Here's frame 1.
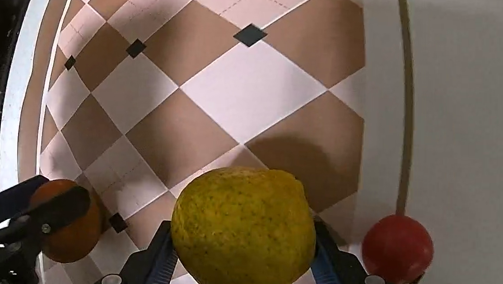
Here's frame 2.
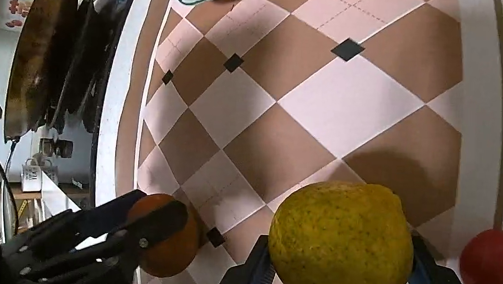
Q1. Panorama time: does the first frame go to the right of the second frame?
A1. yes

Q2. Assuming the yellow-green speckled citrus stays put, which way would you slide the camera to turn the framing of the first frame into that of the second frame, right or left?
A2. left

